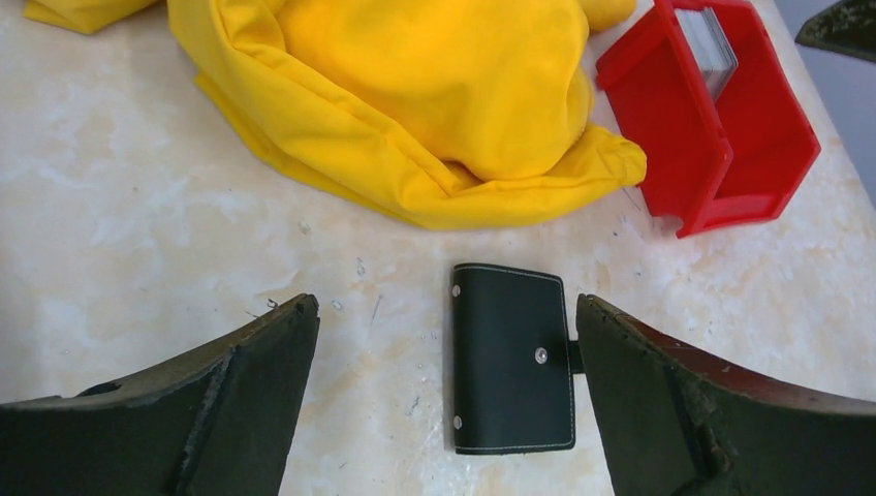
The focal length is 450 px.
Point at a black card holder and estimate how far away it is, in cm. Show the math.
Pixel: (512, 366)
Edge pixels: (512, 267), (514, 452)
Span in the image = √((514 − 512)² + (452 − 267)²) = 185 px
Actual span ≈ 10.3 cm
Depth = focal length × actual span / span in the image = 450 × 10.3 / 185 = 25.1 cm
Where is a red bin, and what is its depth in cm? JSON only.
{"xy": [740, 183], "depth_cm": 37.2}
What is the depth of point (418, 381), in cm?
24.7
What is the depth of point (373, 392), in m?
0.24
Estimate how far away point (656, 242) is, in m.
0.35
